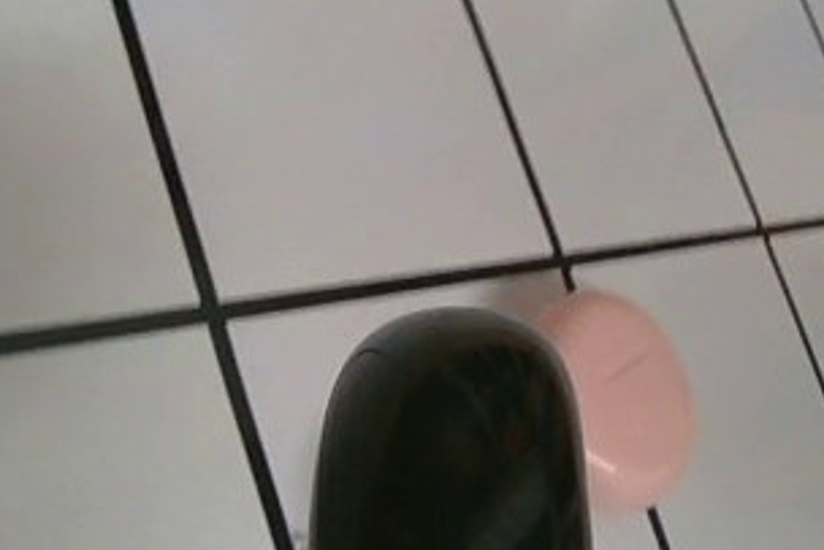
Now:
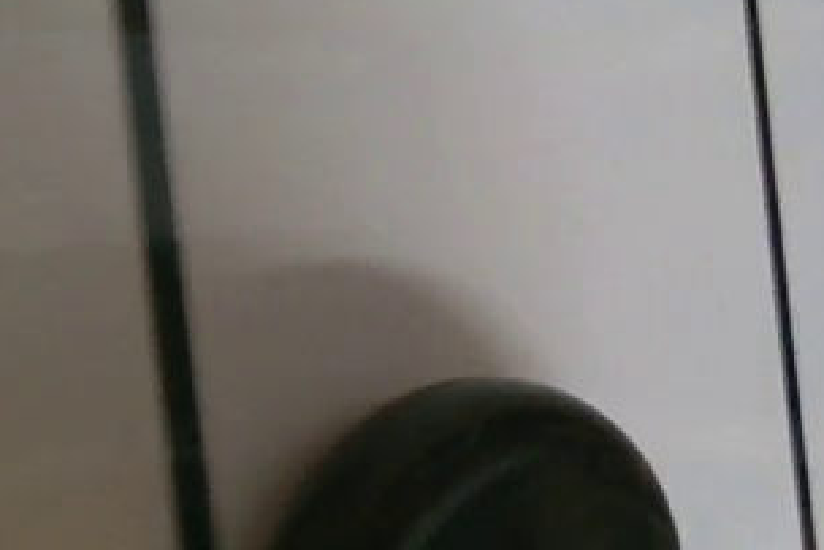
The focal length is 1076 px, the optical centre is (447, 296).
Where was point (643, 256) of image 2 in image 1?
out of view
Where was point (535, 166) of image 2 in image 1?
out of view
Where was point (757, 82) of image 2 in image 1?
out of view
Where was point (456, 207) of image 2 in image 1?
out of view
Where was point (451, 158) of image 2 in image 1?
out of view
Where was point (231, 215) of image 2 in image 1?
out of view
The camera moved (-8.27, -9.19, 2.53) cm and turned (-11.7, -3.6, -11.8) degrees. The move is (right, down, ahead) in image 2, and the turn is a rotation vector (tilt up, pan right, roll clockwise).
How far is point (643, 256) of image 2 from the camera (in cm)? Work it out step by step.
Same point in image 1: out of view, so can't triangulate
Depth ≈ 14.4 cm
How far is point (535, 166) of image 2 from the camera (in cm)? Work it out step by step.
Same point in image 1: out of view, so can't triangulate
Depth ≈ 13.1 cm
